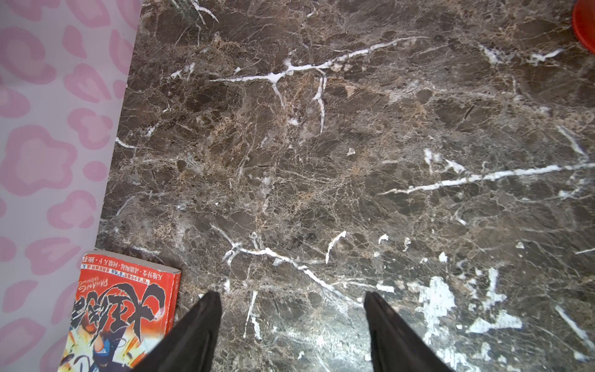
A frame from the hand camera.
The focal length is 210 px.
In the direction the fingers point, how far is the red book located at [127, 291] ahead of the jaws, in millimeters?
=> 128
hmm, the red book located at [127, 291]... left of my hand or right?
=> left
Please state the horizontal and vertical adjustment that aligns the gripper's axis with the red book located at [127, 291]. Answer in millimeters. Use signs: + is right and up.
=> -220, -157
